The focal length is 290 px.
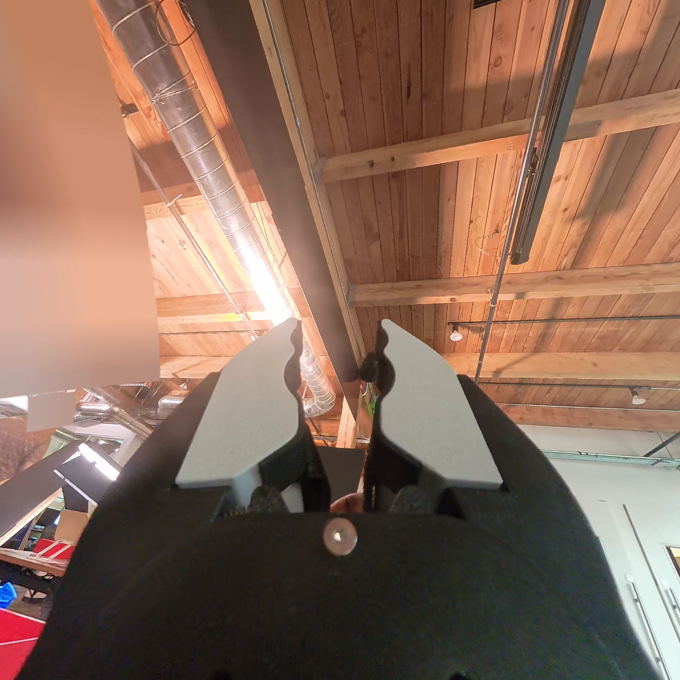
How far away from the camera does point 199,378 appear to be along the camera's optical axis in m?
4.635

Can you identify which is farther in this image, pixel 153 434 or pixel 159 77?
pixel 159 77

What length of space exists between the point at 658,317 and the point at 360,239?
300.5cm

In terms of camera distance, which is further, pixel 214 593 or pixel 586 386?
pixel 586 386

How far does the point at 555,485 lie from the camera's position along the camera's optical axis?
0.062m

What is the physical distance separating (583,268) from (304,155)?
102.12 inches

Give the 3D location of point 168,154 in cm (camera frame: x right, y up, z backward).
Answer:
(-144.9, 156.6, -240.5)

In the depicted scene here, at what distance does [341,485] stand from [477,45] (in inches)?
95.64

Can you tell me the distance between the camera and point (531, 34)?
5.252 feet

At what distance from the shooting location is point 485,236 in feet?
8.224

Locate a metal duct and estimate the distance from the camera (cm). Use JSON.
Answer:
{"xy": [221, 191], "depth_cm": 176.9}

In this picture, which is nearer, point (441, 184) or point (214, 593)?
point (214, 593)

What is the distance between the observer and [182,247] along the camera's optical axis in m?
3.124

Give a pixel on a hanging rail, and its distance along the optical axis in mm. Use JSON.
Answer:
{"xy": [565, 106], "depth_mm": 1483}

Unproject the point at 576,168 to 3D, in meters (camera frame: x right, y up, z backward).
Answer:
(1.679, 1.216, -2.027)

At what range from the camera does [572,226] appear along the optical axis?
91.56 inches

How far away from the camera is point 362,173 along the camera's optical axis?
2.024 meters

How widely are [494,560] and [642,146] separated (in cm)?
299.4

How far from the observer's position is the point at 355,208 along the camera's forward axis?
2.509 meters

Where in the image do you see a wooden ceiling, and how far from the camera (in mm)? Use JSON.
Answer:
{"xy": [441, 110], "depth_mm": 1908}
